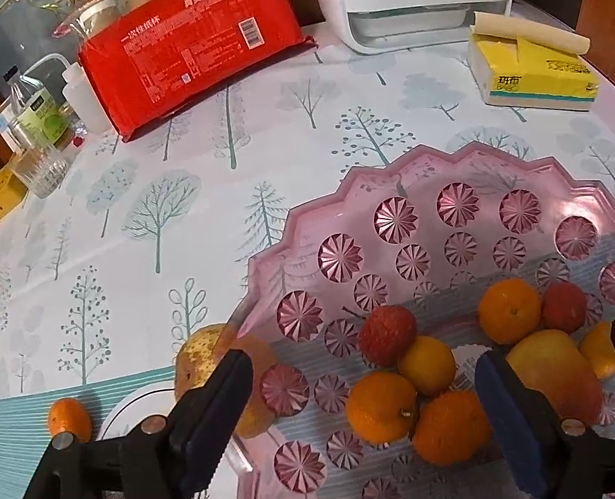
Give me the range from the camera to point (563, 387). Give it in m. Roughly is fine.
Depth: 0.12 meters.
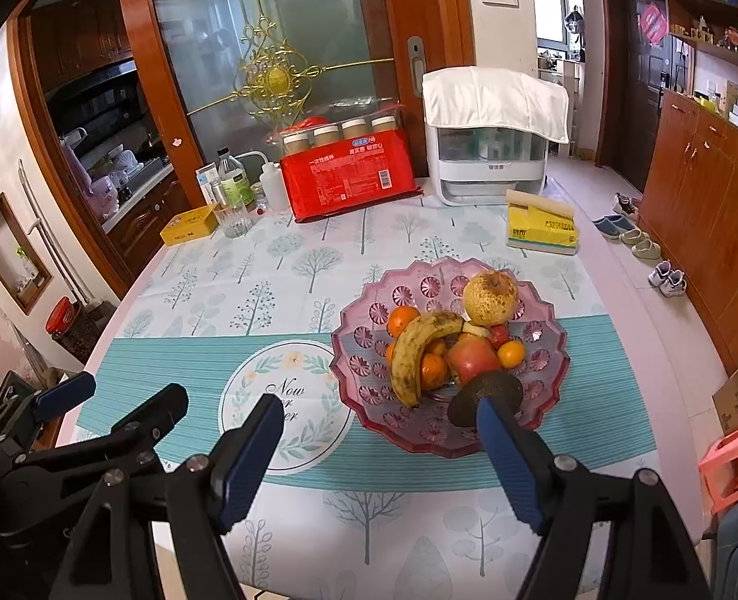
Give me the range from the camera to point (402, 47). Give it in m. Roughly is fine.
Depth: 0.57 meters.
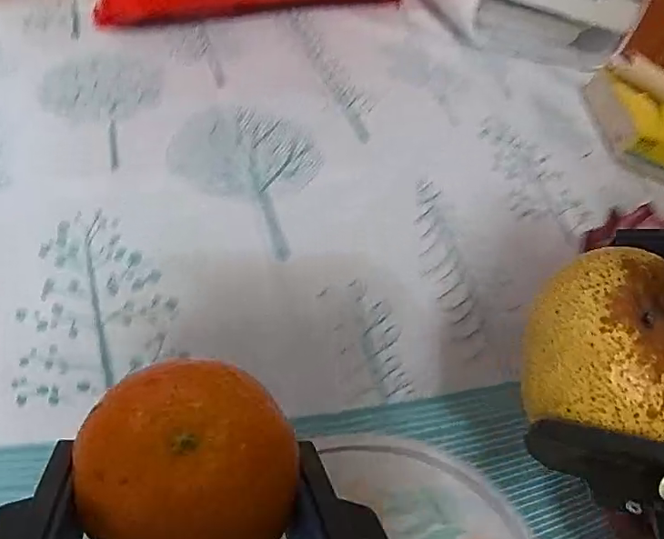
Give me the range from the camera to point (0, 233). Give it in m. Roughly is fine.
Depth: 0.26 meters.
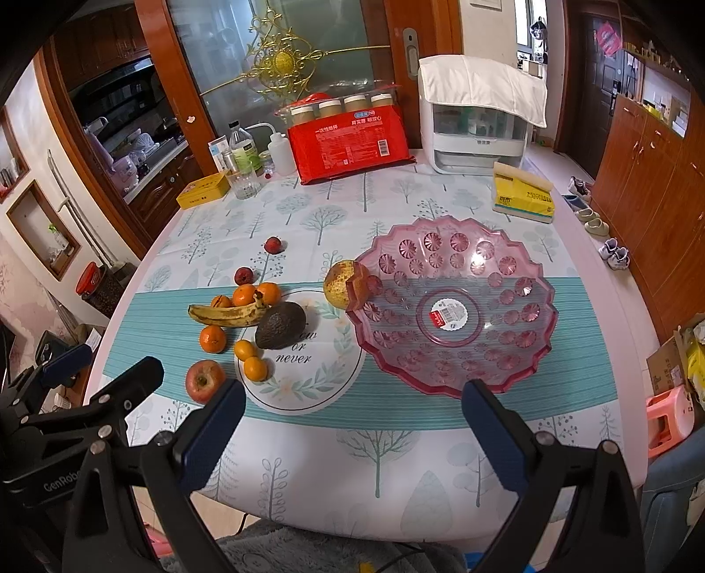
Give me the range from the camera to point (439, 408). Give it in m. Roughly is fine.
Depth: 0.30 meters.
